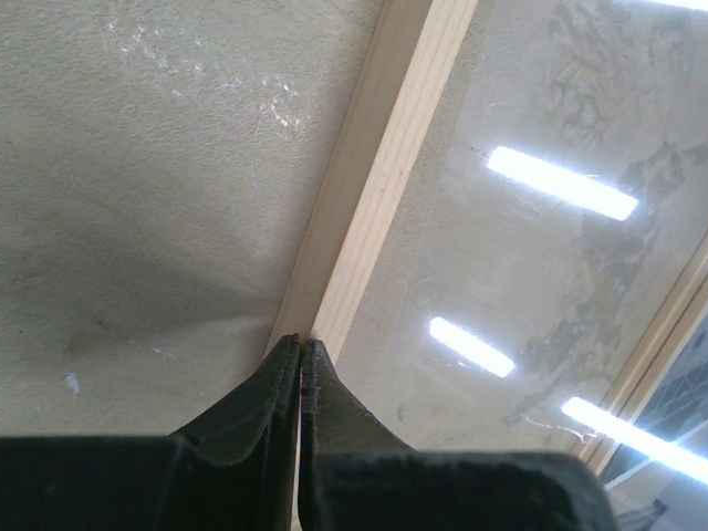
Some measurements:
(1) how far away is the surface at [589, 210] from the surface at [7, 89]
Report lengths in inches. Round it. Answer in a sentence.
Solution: The direct distance between the surface at [7, 89] and the surface at [589, 210] works out to 9 inches.
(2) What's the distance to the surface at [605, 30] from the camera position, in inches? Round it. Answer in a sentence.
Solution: The surface at [605, 30] appears at a camera distance of 7 inches.
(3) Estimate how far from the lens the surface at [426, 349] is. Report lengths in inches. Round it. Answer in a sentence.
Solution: The surface at [426, 349] appears at a camera distance of 9 inches.
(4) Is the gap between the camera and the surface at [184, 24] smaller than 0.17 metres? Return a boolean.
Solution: True
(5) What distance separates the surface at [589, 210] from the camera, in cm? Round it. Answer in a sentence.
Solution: From where the picture was taken, the surface at [589, 210] is about 24 centimetres away.
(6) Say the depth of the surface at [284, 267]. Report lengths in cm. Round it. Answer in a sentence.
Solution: Seen from the camera, the surface at [284, 267] lies at a depth of 15 centimetres.
